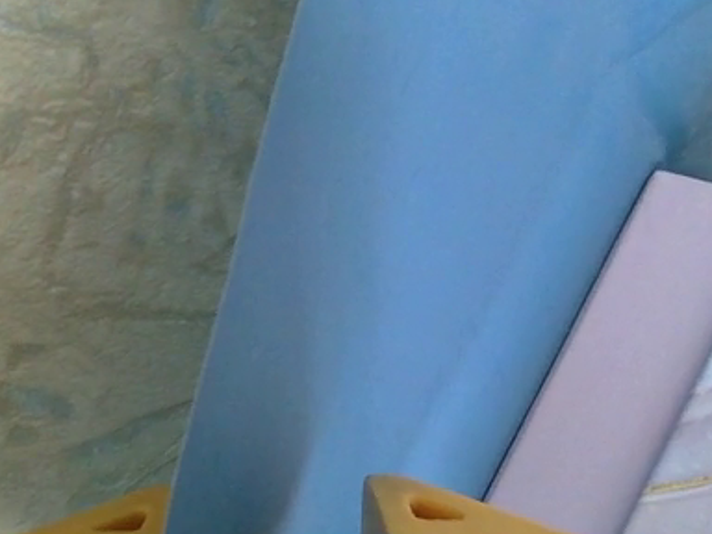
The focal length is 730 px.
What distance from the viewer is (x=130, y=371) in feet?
0.36

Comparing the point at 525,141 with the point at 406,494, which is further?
the point at 525,141

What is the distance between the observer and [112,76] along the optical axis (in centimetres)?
9.1

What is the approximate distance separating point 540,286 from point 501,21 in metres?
0.09

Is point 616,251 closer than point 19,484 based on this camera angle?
No

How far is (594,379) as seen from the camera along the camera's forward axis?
22.8 centimetres

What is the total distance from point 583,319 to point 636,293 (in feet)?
0.06

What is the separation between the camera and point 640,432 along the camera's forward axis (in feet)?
0.72

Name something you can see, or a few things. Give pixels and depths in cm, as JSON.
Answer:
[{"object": "paper", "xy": [479, 141], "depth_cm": 15.2}]

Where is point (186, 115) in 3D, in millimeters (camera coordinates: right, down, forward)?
(-24, -22, 102)

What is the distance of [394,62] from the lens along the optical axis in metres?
0.12

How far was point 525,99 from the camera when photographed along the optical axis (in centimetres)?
16.0

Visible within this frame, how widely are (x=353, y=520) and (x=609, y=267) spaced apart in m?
0.13

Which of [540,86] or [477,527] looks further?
[540,86]

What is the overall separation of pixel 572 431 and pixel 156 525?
6.78 inches

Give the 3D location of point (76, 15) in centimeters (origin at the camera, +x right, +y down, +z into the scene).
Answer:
(-3.4, -3.1, 8.4)

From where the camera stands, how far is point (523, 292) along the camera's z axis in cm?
19.7

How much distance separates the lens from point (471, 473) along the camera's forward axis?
0.21 meters
